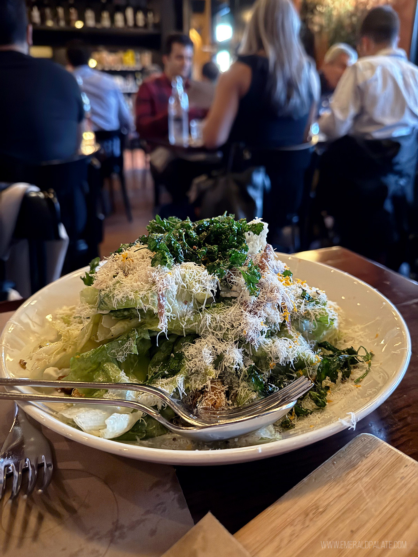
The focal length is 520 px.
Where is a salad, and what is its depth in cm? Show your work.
Pixel: (194, 331)
Edge pixels: (22, 361), (339, 320)
Size in the image = √((339 - 22)² + (361 - 320)²) = 320 px
True size ≈ 22.0 cm
Depth = focal length × true size / size in the image = 520 × 22.0 / 320 = 35.8 cm
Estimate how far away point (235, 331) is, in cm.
35.2
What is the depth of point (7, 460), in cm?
33.4
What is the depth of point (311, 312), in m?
0.37
